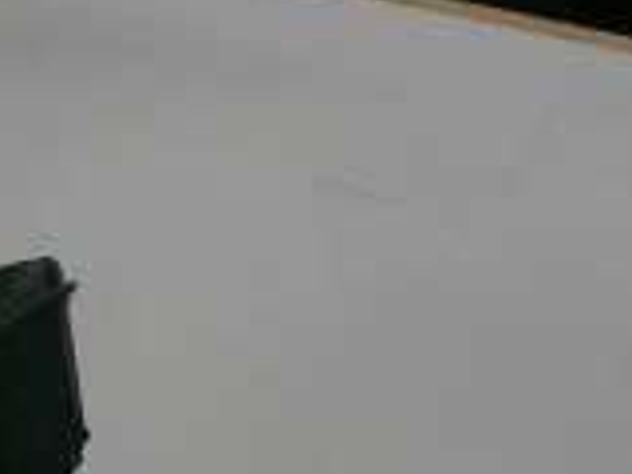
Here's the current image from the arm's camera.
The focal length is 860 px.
> Along the viewing direction, how far away is the point at (594, 13) in inches?
64.9 inches
> Tell me: the point at (167, 373) or the point at (9, 310), which is nearer the camera?
the point at (9, 310)
> Tell me if the point at (452, 37) is nearer to the camera than 8 inches. True or false?
false
> Guess how far the point at (13, 396) is from the lens. Report lengths in inches.
3.1 inches
